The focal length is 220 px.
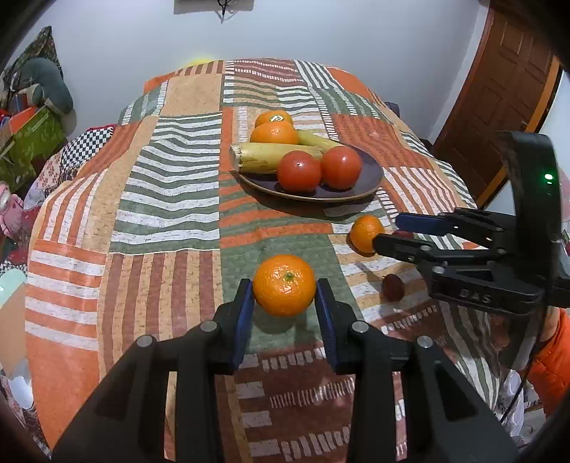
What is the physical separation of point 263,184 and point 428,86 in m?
1.997

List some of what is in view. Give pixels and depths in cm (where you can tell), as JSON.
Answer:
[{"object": "orange mandarin", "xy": [284, 285], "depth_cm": 10.4}, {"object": "striped patchwork cloth", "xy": [171, 199], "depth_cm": 23.7}, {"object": "wooden door", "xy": [499, 89]}, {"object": "dark plate", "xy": [371, 178], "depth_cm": 26.4}]

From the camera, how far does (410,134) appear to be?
1.537 feet

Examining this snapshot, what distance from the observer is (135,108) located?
0.313 metres

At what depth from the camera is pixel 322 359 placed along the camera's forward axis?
0.474ft

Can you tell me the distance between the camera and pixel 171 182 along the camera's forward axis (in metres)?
0.252

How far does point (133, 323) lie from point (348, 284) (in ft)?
0.628

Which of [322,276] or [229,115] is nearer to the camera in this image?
[322,276]

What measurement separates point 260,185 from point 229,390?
0.198m

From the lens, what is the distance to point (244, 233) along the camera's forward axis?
21.7 centimetres

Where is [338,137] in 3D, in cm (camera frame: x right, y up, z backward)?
(10.0, 17.4, -37.9)

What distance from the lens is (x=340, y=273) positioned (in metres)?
0.195

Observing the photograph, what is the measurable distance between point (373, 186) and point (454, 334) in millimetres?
189

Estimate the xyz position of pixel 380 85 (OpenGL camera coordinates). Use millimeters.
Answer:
(695, 1060, -1244)

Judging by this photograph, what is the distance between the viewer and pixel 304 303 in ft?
0.346

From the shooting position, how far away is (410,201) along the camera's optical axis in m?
0.268

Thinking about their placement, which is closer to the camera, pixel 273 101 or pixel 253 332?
pixel 253 332

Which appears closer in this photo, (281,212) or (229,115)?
(281,212)
